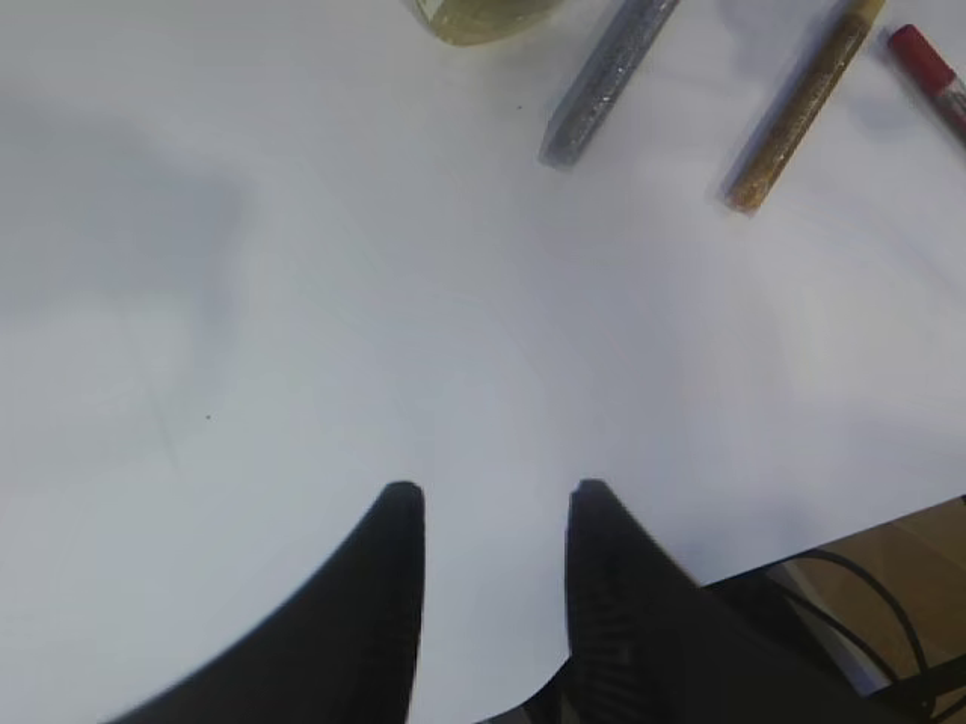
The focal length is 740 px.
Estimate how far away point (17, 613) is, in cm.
27.6
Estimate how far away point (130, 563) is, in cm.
28.4
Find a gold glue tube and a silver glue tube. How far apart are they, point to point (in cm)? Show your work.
Gold glue tube: pixel (823, 74), depth ~ 33.2 cm
Silver glue tube: pixel (619, 53), depth ~ 30.7 cm
Offset in the image plane ~ 9.4 cm
Depth offset = 33.2 - 30.7 = 2.5 cm
Straight-line distance = sqrt(offset in the image plane**2 + depth offset**2) = sqrt(9.4**2 + 2.5**2) = 9.7 cm
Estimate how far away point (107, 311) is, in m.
0.274
